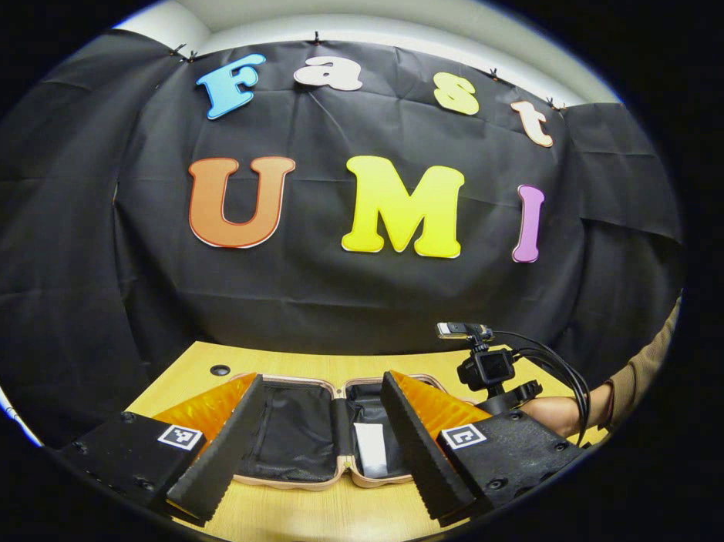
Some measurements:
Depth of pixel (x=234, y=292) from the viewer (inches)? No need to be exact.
24
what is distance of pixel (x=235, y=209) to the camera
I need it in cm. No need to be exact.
57
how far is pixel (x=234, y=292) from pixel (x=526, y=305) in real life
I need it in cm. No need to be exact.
100
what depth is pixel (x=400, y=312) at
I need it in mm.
691
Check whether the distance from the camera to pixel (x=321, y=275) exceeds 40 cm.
Yes
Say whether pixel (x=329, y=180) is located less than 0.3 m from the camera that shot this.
No
